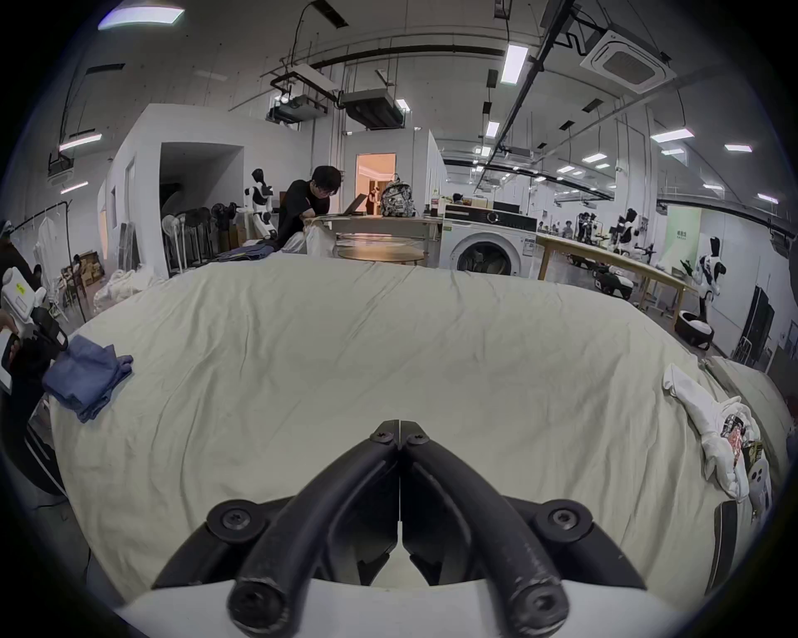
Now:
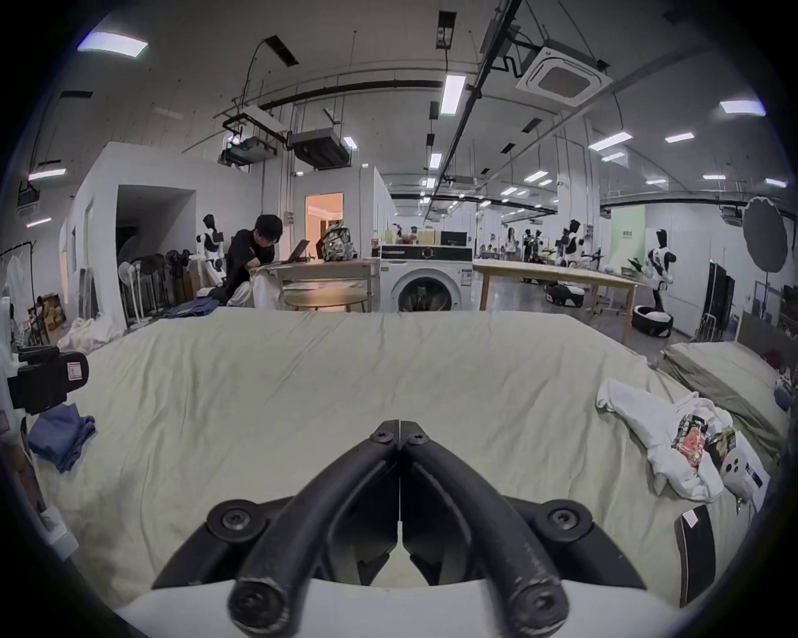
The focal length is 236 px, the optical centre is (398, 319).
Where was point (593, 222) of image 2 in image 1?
[649, 215]
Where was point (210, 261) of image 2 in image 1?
[258, 213]
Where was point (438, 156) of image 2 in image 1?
[495, 125]
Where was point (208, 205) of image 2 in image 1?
[256, 162]
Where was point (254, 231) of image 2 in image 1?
[310, 182]
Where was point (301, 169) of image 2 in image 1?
[352, 129]
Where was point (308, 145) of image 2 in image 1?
[361, 104]
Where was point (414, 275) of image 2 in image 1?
[476, 238]
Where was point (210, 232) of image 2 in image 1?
[258, 185]
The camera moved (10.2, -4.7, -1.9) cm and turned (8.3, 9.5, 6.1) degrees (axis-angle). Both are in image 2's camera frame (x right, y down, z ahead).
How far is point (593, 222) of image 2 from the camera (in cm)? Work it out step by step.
Same point in image 1: (649, 215)
Lens distortion: too large to triangulate
Depth ≈ 470.7 cm
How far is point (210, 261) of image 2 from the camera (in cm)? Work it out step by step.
Same point in image 1: (258, 213)
Lens distortion: too large to triangulate
Depth ≈ 298.6 cm
